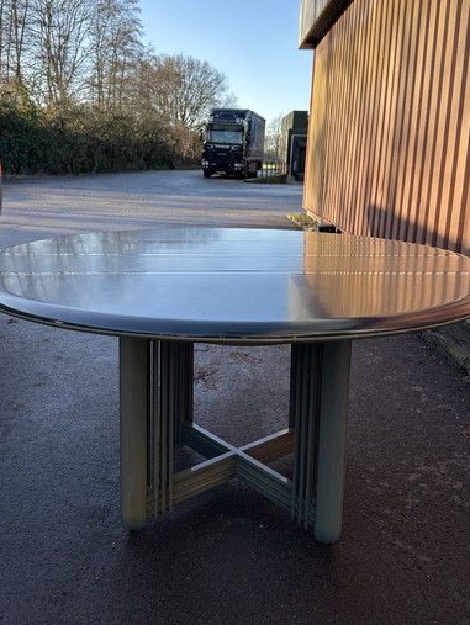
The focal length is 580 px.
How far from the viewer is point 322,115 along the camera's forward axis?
32.3ft

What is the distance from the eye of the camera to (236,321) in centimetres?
135

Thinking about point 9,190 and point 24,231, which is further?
point 9,190

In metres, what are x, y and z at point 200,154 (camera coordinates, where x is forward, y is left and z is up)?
(50.60, 3.05, 13.95)

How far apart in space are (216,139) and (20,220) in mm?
22382

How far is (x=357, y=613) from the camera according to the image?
189cm

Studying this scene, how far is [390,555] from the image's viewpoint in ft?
7.11

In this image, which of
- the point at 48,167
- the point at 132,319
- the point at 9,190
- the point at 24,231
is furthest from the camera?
the point at 48,167

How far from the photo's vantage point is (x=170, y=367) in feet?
7.11

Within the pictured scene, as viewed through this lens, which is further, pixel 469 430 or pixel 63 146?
pixel 63 146

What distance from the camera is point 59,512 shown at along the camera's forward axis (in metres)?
2.37

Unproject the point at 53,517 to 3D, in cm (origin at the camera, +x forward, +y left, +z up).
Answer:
(234, 71, -80)

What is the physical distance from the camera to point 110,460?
9.11 ft

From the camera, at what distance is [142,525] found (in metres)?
2.24

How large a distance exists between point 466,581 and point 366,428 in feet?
3.89

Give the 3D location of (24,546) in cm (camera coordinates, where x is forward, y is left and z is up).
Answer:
(216, 76, -84)

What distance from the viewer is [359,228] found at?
22.7 feet

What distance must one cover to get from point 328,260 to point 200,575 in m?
1.21

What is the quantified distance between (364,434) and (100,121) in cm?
3167

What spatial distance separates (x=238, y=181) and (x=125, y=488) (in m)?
29.5

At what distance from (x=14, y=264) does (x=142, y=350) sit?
517 mm

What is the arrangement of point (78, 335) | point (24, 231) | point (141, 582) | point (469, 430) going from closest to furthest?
point (141, 582) < point (469, 430) < point (78, 335) < point (24, 231)
